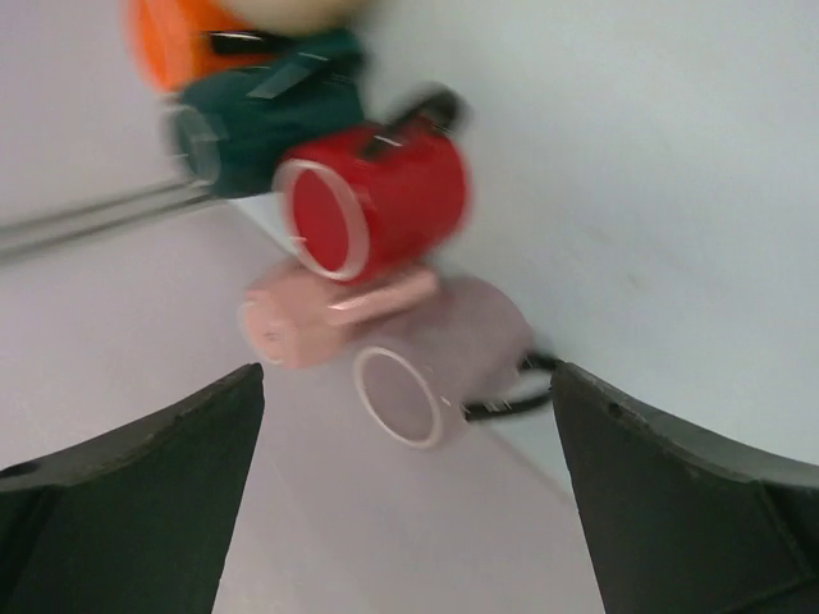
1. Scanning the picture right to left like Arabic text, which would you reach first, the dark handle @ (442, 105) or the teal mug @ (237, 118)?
the dark handle
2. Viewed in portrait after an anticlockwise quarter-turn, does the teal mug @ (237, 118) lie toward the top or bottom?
bottom
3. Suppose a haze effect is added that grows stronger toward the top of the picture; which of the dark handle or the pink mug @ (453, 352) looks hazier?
the dark handle
